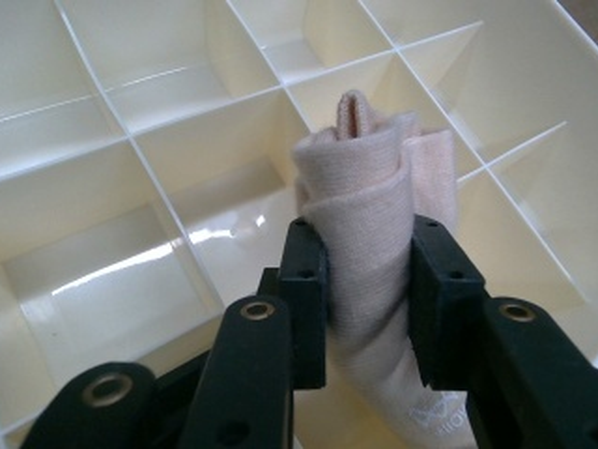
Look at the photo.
### What distance is the point at (17,75) from the camera at?
Around 16.2cm

### Does the point at (49,255) lie farther from the camera than the point at (21,365)? (Y/N)
Y

### I'd like the distance from the camera to the point at (34,184).
Around 12.6cm

### Work out how far the point at (154,247) is from the camera's viewpoint.
Around 16.5cm

### From the viewpoint of this shot, is the point at (114,43) under 30cm away? (Y/N)
Y

### distance from camera to the point at (27,174)?
Around 12.1cm

### Tell me the distance between the point at (21,365) and the point at (34,184).
Around 5.4cm

